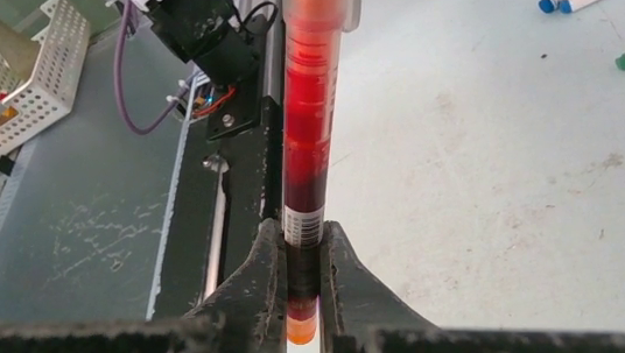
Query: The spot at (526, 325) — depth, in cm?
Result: 31.6 cm
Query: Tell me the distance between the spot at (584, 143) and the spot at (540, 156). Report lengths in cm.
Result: 3.1 cm
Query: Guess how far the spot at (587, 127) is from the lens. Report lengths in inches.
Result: 14.4 in
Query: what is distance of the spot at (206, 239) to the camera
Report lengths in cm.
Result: 49.6 cm
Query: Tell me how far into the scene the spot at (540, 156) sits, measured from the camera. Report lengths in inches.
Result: 14.7 in
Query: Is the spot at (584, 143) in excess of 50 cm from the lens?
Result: No
